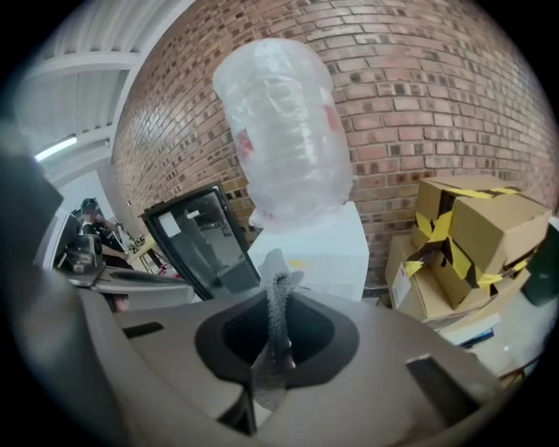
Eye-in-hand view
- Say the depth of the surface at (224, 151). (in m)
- ~0.560 metres
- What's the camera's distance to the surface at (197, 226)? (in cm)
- ~53.6 centimetres
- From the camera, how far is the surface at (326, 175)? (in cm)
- ~25.5 centimetres
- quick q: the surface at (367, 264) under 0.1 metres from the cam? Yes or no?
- no
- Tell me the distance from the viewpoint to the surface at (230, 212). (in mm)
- ~594 millimetres
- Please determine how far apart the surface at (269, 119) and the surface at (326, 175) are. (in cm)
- ~15.3 centimetres
